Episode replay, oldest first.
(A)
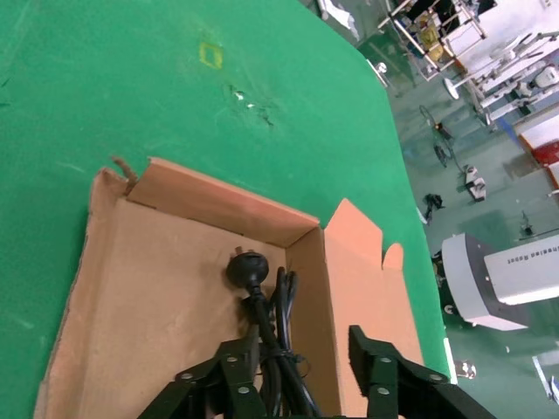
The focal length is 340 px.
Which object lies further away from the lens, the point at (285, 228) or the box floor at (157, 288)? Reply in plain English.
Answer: The point at (285, 228) is the farther one.
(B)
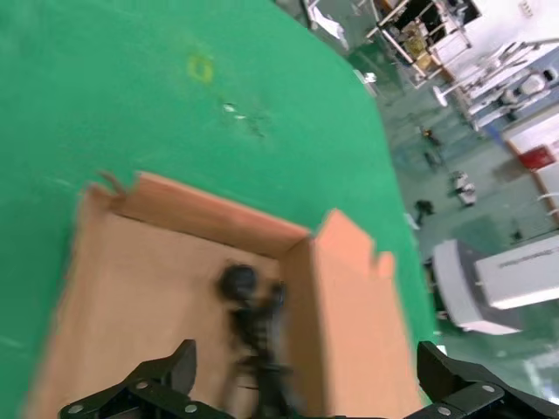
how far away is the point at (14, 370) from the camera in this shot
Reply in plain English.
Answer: The depth is 0.200m.
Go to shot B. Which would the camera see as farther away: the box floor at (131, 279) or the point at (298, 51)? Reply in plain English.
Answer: the point at (298, 51)
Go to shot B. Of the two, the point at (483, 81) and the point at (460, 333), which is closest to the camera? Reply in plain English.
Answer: The point at (460, 333), it seems.
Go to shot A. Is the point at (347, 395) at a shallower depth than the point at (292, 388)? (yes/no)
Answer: no
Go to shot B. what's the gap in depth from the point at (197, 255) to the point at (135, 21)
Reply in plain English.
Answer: I'd say 0.080m.
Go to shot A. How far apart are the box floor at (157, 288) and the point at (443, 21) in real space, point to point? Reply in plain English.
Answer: I get 4.851m.
